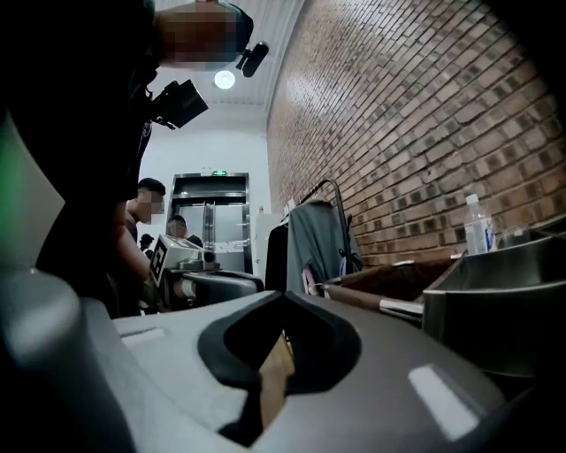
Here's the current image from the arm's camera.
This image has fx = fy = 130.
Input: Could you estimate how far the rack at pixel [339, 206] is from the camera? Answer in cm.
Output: 58.6cm
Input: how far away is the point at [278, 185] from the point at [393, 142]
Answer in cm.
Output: 217.2cm
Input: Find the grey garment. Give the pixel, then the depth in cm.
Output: [316, 244], 60.4cm
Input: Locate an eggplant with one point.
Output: not visible
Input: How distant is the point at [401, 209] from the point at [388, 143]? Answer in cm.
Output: 32.3cm
